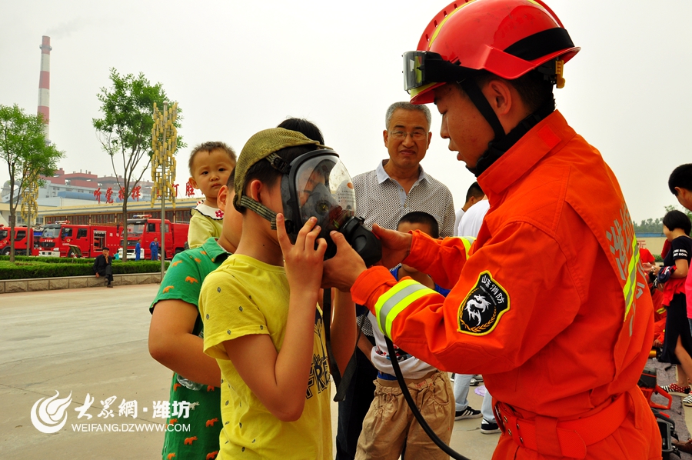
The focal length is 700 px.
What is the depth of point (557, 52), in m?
1.271
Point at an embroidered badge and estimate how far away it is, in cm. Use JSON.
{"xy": [483, 306], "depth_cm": 111.5}
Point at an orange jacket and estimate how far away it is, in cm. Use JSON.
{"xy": [531, 285], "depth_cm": 110.1}
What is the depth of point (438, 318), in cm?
116.4
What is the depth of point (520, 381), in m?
1.205
